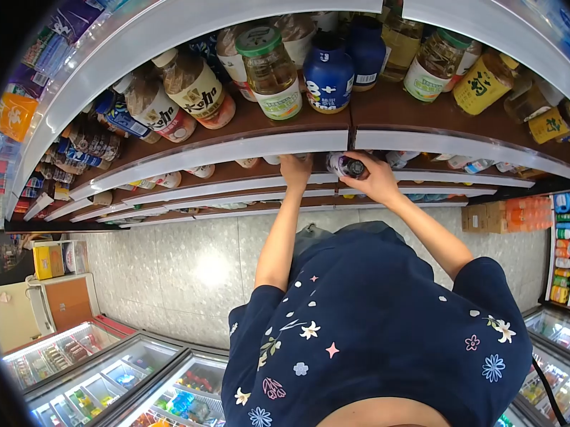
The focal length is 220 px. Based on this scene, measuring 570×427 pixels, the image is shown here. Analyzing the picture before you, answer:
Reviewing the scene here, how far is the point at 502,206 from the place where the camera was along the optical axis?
2.636 feet

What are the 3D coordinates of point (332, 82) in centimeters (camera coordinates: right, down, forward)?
(5.4, -16.4, 23.1)

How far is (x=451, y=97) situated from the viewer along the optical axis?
28.0 centimetres

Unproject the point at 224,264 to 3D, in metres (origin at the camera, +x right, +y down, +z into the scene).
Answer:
(-0.470, 0.386, 1.606)

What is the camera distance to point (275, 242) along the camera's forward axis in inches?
16.46

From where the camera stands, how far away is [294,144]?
18.84 inches

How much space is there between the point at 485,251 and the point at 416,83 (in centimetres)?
180.1

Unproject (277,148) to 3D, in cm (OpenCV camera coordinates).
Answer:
(-2.0, -15.2, 49.4)

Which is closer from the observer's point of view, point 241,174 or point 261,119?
point 261,119

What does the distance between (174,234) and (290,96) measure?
1806mm

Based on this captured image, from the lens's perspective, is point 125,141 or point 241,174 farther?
point 241,174

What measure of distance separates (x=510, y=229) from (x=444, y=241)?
3.598 feet

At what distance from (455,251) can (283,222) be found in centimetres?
34.0

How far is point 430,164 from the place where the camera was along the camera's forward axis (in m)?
0.563

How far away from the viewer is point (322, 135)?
46.2 cm

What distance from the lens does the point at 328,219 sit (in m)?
1.403

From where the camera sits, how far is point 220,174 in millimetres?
701

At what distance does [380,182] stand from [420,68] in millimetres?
228

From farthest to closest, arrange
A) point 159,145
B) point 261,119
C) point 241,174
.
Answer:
point 241,174
point 159,145
point 261,119

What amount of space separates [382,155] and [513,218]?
40.68 inches

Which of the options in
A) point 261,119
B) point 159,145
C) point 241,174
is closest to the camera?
point 261,119

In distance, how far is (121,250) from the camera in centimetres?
196.7
